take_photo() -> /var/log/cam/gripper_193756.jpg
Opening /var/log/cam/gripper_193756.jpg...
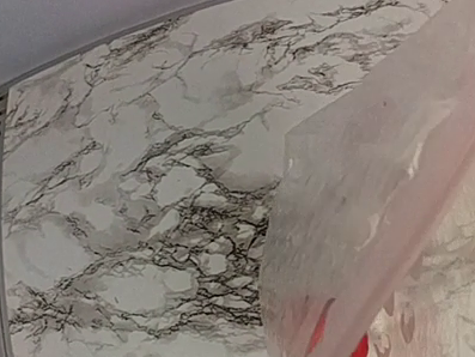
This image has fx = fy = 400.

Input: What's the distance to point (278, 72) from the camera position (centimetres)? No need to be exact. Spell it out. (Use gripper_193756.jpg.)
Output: forty-six centimetres
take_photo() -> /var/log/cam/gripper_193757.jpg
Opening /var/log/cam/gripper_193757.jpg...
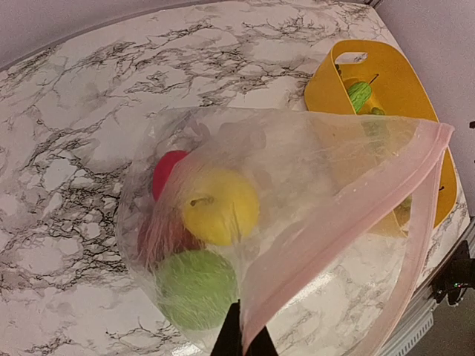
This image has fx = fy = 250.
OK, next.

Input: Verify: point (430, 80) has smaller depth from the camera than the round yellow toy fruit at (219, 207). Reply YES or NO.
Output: NO
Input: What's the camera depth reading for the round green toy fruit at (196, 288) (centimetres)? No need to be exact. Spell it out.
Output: nineteen centimetres
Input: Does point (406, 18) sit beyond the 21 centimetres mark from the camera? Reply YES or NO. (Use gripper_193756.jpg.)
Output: YES
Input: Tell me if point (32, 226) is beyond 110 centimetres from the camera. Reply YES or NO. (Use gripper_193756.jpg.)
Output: NO
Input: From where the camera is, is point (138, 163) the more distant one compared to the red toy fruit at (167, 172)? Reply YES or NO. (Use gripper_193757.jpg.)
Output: YES
